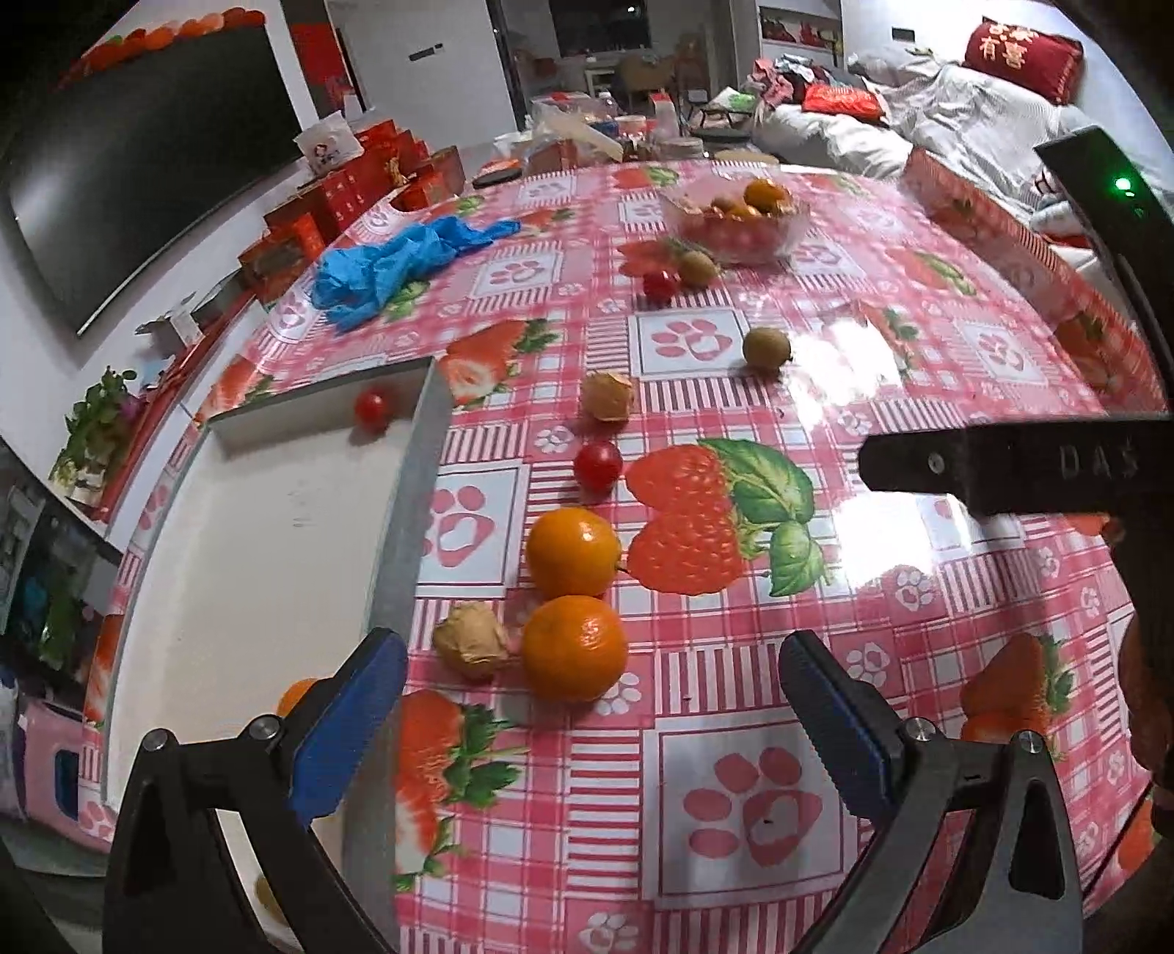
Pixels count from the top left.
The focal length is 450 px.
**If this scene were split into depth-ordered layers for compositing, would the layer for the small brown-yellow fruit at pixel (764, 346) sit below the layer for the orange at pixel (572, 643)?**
yes

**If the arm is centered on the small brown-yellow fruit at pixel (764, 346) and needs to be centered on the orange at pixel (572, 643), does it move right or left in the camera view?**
left

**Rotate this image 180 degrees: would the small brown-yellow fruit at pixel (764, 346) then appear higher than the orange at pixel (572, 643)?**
no

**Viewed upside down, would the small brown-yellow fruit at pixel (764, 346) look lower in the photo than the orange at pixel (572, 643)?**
yes

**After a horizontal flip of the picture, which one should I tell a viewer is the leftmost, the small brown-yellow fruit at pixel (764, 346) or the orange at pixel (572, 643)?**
the small brown-yellow fruit

